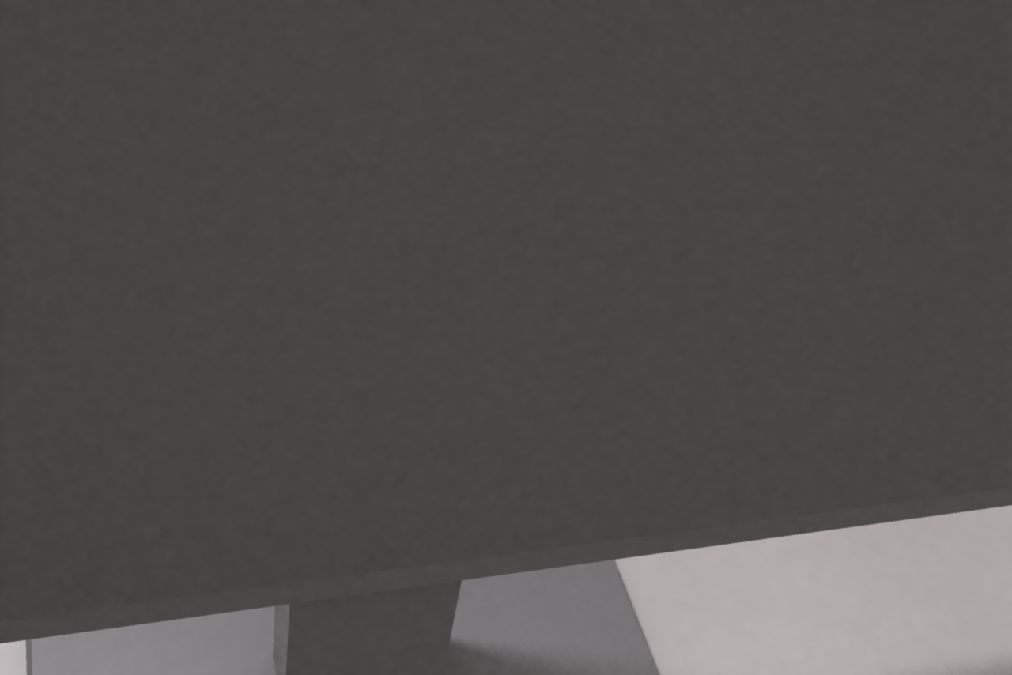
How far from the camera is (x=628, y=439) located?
15.61 inches

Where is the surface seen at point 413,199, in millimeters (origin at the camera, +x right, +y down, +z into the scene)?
(-21, -31, 314)

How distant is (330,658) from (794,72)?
0.25 meters

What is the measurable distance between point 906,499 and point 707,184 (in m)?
0.18

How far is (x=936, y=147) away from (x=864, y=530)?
0.27 m

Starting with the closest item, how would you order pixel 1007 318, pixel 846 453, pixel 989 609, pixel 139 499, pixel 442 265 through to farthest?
pixel 442 265
pixel 139 499
pixel 1007 318
pixel 846 453
pixel 989 609

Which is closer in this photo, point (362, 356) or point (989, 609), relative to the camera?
point (362, 356)

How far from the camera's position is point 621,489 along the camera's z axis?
16.25 inches

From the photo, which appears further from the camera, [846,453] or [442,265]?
[846,453]

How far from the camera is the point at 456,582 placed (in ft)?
1.45

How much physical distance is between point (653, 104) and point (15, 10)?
137mm

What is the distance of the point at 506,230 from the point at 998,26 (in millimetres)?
125

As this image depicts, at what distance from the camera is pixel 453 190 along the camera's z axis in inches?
12.39

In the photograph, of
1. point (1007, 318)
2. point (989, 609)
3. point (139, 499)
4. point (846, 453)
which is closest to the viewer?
point (139, 499)

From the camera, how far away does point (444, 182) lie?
31.3 centimetres

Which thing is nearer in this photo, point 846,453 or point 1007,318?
point 1007,318

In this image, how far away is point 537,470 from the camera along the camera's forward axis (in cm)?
39.6

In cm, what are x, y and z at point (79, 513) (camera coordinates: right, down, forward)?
(-11.0, 4.6, 35.7)

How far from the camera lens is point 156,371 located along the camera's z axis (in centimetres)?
33.0

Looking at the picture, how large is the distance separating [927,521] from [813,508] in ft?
0.55

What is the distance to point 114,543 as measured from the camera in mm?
369

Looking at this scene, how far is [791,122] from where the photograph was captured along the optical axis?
0.33m

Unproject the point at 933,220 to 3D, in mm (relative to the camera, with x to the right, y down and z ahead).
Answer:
(113, -31, 366)
